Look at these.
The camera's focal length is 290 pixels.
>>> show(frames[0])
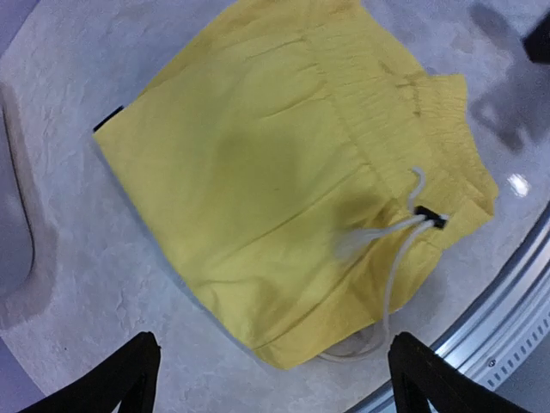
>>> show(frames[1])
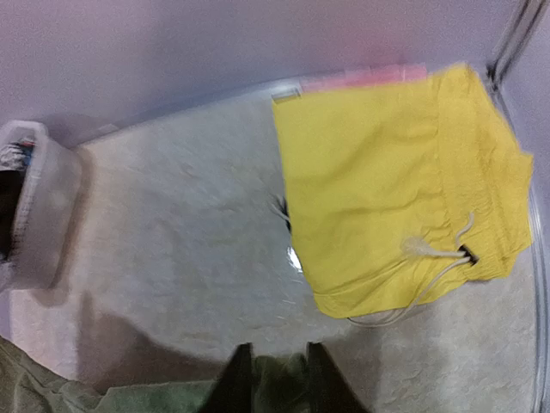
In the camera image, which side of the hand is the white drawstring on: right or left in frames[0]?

Right.

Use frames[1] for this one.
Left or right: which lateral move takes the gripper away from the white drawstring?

Left.

